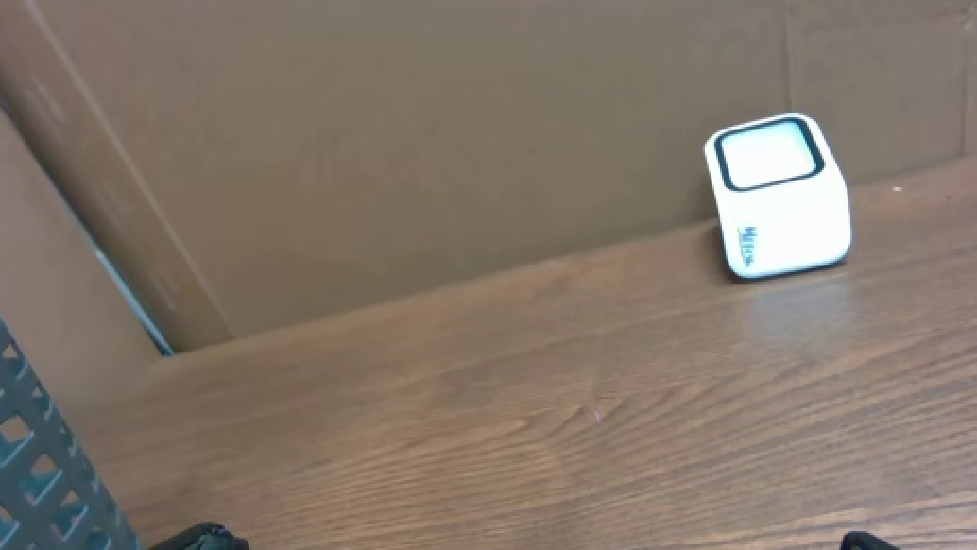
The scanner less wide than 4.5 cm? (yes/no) No.
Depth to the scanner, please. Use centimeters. Its depth is about 44.5 cm.
